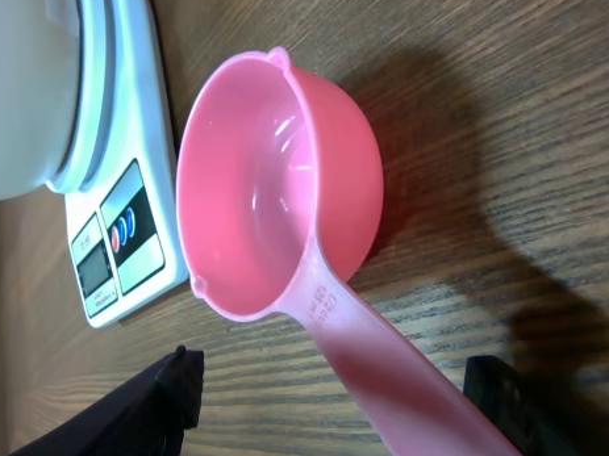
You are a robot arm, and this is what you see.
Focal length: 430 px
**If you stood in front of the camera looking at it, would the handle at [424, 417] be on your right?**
No

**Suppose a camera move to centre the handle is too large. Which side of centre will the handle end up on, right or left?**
Left

